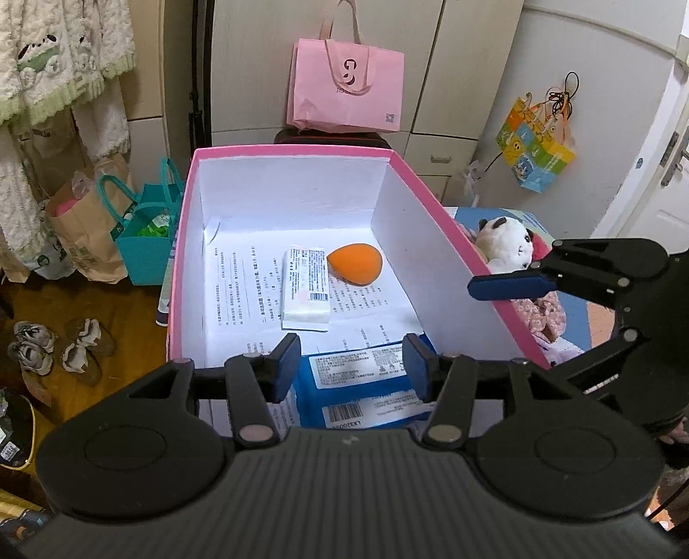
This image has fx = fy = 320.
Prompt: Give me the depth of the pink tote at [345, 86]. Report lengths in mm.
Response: 799 millimeters

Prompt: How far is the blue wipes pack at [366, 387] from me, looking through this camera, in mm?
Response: 232 millimeters

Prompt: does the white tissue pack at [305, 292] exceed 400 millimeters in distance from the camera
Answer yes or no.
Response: No

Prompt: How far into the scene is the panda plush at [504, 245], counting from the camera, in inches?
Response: 13.6 inches

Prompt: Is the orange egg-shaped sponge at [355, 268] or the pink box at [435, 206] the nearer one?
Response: The pink box

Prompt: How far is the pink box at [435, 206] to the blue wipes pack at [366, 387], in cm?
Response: 16.1 centimeters

